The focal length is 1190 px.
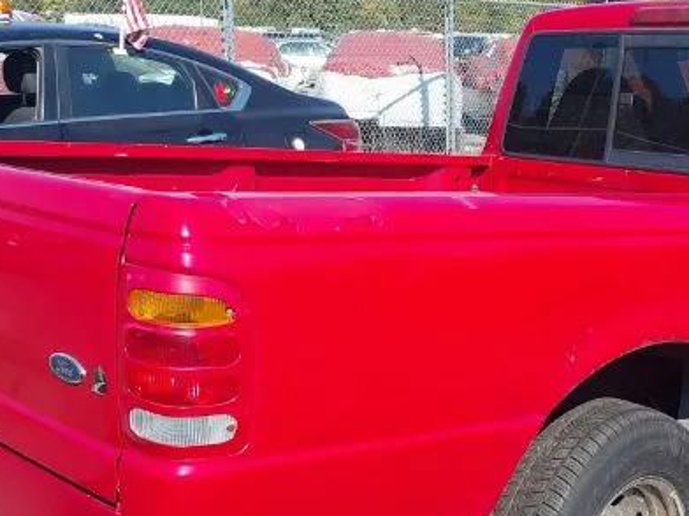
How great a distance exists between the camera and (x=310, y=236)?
7.53 ft

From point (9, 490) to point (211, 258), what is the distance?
89cm

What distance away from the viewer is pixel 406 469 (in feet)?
8.17

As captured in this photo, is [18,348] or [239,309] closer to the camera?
[239,309]

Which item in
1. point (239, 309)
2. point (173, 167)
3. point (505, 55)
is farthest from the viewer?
point (505, 55)

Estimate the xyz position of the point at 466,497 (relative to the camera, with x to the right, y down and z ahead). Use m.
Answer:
(0.27, 0.53, 2.62)

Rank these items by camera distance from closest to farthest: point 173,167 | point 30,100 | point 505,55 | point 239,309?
point 239,309, point 173,167, point 30,100, point 505,55

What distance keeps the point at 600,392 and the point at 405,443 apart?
965 mm

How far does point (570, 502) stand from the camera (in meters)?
2.76

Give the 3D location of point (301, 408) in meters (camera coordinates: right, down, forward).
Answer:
(-0.08, 0.29, 2.31)

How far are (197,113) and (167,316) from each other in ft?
16.8

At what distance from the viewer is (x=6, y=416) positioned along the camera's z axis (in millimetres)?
2680

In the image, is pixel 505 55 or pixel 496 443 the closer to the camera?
pixel 496 443

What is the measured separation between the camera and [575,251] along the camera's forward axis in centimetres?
265

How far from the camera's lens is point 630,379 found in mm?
3355

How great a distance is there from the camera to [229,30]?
11.1 meters

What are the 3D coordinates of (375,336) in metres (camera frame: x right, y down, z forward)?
(0.06, 0.16, 2.37)

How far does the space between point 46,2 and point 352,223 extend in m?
16.0

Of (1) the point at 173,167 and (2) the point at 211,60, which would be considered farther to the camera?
(2) the point at 211,60

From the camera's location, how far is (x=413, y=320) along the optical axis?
2.41 metres

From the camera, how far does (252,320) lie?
2.22m

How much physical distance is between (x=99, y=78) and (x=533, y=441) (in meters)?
4.73

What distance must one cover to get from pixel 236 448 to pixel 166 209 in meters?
0.47
